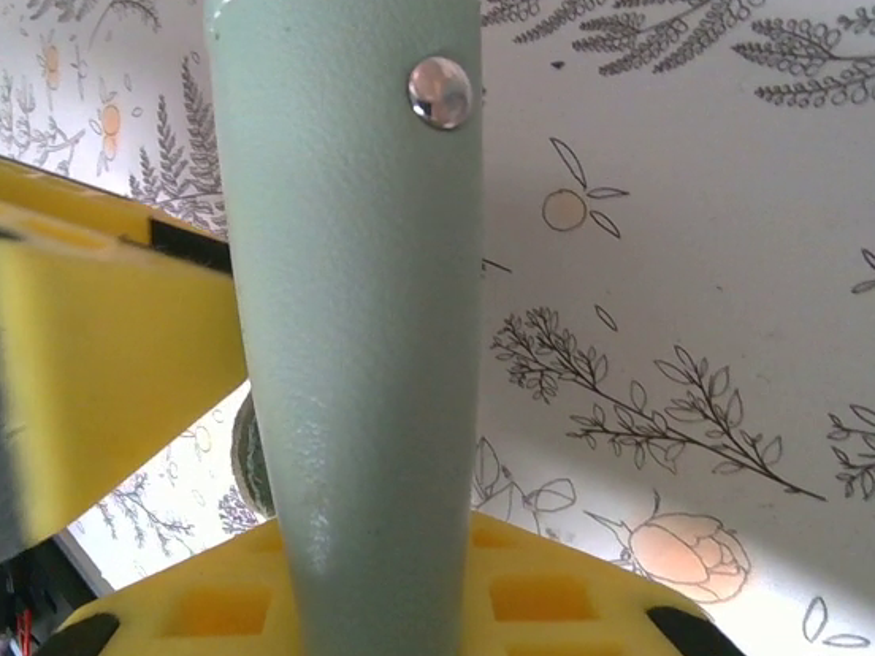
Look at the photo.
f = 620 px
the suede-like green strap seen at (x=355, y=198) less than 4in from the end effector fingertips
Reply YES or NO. YES
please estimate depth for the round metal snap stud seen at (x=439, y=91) Around 2.1in
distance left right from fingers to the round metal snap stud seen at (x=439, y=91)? 0.2in to the right
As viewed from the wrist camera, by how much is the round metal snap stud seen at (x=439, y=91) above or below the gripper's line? 2.6in up
